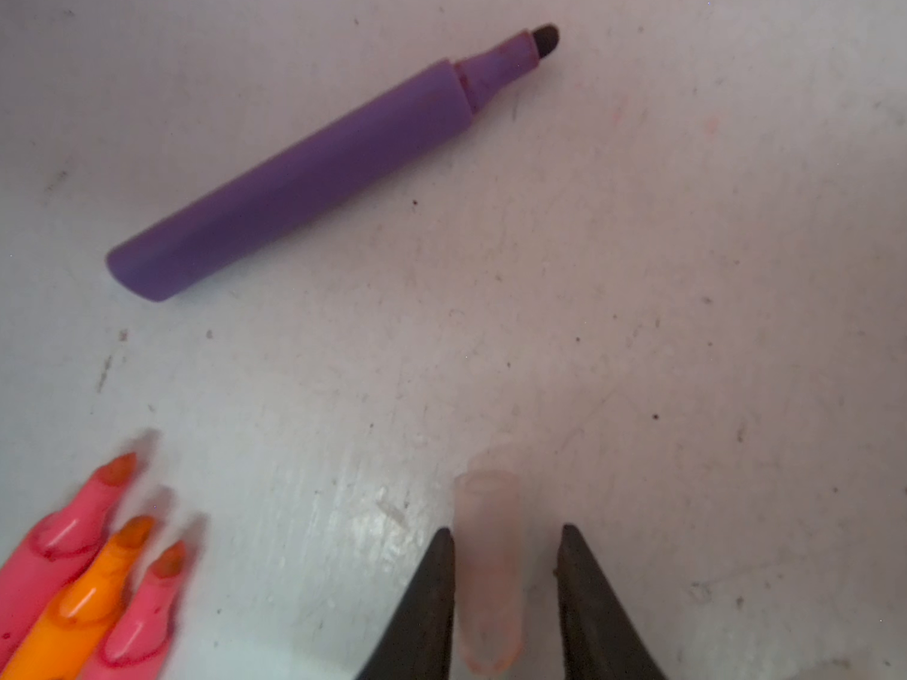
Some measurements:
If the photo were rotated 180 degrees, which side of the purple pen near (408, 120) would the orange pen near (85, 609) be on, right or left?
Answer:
Right.
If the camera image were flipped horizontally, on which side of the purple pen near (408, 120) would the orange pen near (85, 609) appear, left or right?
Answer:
Right.
